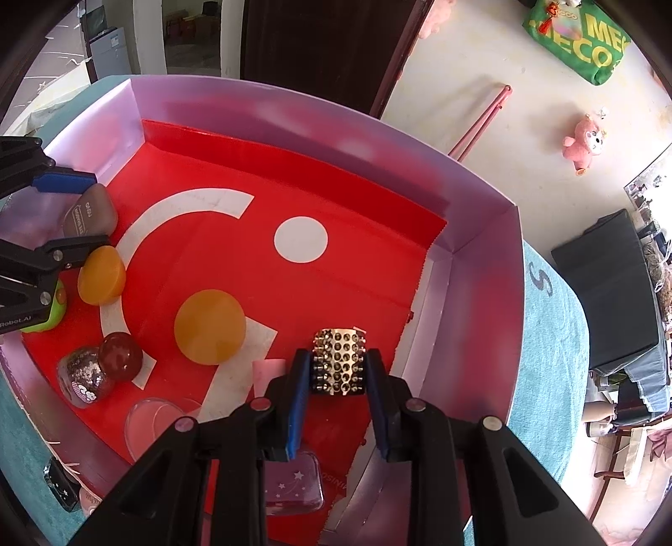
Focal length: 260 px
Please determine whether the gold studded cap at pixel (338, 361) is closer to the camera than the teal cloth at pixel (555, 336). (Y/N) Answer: Y.
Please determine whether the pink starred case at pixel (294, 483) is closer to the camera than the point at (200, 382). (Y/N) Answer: Y.
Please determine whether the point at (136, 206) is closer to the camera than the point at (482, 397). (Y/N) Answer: N.
